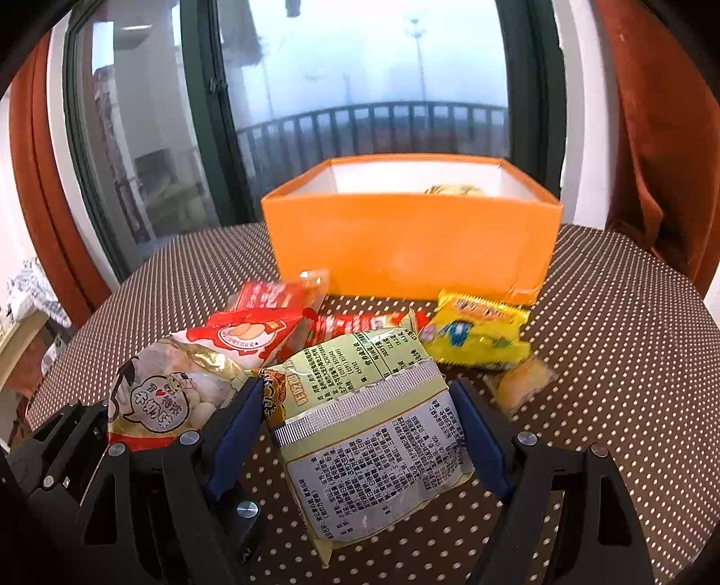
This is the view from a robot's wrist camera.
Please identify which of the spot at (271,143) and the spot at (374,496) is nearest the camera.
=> the spot at (374,496)
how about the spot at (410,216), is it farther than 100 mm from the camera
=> yep
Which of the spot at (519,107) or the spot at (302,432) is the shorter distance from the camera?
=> the spot at (302,432)
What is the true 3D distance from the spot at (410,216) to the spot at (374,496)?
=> about 211 mm
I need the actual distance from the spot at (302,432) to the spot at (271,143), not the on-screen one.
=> about 740 mm
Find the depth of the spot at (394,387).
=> about 105 mm
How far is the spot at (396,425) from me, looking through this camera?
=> about 96 mm
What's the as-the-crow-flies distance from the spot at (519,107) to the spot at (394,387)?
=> about 682 mm
